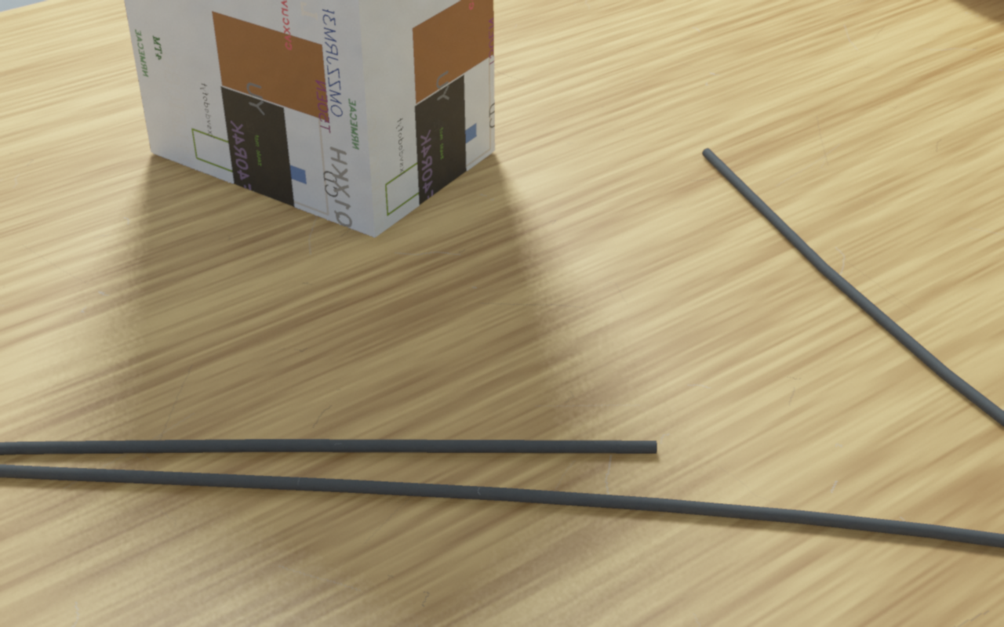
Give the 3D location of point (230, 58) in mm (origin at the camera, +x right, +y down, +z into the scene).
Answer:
(-76, -72, 386)

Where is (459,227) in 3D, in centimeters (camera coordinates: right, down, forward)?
(-1.2, -2.5, 39.4)

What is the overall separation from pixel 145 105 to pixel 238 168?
0.126 ft

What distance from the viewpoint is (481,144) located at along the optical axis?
1.382ft

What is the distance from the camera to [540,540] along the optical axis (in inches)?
11.53

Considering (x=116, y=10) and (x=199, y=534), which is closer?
(x=199, y=534)

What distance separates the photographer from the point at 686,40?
496mm

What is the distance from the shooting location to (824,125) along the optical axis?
1.455ft

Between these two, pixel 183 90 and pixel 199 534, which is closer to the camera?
pixel 199 534

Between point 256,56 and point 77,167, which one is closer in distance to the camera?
point 256,56

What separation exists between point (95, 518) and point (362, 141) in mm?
128

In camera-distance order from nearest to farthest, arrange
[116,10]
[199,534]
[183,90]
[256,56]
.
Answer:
[199,534], [256,56], [183,90], [116,10]

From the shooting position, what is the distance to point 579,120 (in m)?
0.447

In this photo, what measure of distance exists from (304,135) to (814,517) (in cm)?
17.8

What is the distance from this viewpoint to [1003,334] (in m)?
0.352

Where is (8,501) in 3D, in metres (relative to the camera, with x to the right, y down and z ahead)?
(-0.109, 0.042, 0.303)

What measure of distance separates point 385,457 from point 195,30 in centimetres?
14.8

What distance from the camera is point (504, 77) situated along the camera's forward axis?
18.59 inches

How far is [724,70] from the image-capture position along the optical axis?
0.476m

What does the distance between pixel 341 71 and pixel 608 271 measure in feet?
0.294

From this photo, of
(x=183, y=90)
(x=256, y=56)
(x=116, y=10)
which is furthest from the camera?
(x=116, y=10)

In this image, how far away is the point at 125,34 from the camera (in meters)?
0.503

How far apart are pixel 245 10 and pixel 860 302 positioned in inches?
7.18
